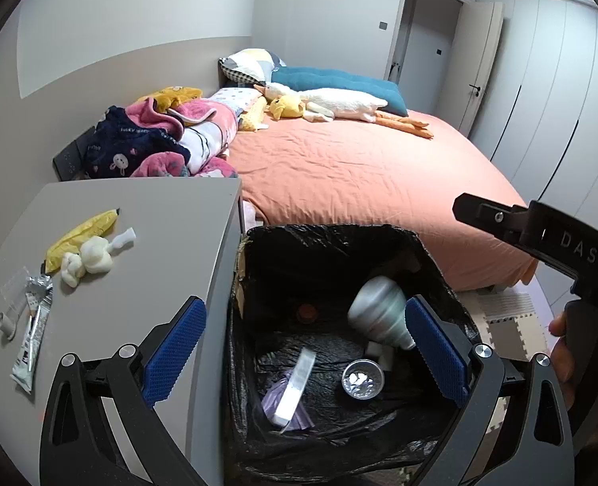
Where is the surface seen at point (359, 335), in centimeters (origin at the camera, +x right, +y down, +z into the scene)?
(12.8, 19.9, 49.2)

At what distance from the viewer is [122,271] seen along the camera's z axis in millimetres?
221

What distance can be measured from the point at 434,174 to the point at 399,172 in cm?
20.5

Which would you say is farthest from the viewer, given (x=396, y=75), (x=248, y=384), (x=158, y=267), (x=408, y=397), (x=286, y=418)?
(x=396, y=75)

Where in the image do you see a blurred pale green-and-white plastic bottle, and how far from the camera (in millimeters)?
(379, 315), 423 millimeters

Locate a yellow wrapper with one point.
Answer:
(83, 233)

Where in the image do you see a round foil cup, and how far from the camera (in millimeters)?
(362,379), 420 millimeters

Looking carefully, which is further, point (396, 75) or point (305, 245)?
point (396, 75)

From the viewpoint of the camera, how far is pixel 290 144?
1.04m

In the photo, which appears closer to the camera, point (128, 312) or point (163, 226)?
point (128, 312)

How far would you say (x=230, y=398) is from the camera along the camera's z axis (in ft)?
0.76

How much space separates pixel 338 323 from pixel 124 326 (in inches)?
16.63

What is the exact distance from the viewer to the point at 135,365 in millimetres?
61

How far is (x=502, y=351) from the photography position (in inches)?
34.22

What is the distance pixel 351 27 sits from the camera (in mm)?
1871

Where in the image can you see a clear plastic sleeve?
(296,385)

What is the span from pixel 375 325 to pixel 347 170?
2.243ft

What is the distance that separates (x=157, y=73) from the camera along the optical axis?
0.67 m

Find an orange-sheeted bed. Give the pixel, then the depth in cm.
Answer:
[365, 181], 90.6 cm

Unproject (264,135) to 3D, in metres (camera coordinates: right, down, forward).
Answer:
(-0.168, -0.508, 1.084)

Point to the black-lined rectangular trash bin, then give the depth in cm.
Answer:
[429, 263], 37.8 cm

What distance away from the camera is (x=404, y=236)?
41.6 cm

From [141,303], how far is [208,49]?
1536 mm
